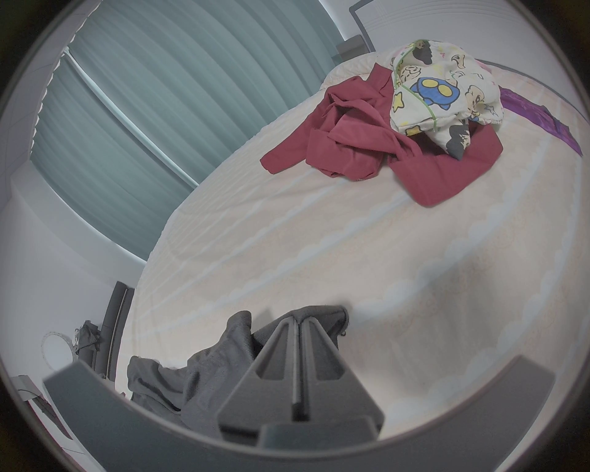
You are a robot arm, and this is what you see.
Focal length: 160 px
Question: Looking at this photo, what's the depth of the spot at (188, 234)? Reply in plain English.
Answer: The spot at (188, 234) sits about 0.486 meters away.

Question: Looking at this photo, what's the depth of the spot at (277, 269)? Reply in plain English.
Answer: The spot at (277, 269) sits about 0.182 meters away.

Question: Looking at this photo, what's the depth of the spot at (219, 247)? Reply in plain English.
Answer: The spot at (219, 247) sits about 0.293 meters away.

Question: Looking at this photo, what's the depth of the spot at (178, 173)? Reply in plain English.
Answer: The spot at (178, 173) sits about 1.220 meters away.

